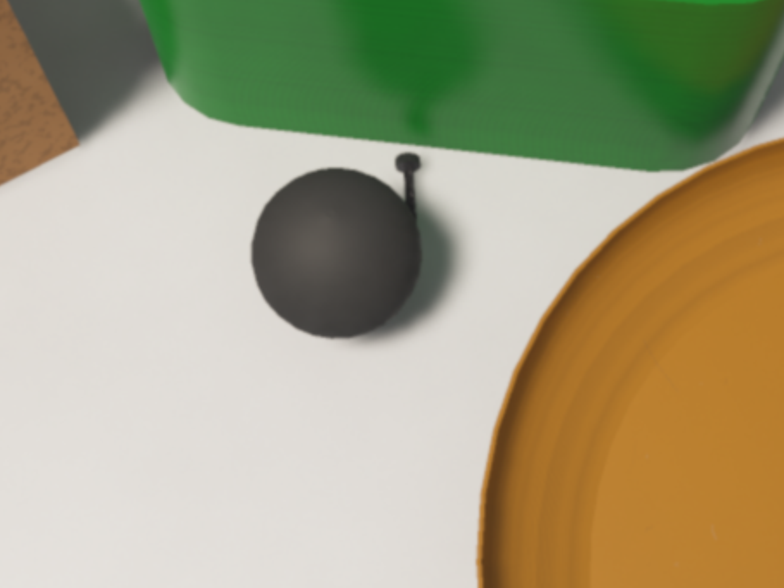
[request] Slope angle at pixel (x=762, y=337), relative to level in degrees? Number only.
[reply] 0
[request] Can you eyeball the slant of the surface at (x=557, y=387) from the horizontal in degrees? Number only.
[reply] 32
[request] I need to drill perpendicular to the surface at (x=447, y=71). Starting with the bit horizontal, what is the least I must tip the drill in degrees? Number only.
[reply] 0
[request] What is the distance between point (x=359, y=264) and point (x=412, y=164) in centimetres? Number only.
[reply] 6
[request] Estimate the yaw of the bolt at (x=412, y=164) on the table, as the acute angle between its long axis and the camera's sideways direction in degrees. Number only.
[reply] 87
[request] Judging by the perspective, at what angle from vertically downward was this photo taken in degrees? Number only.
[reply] 23
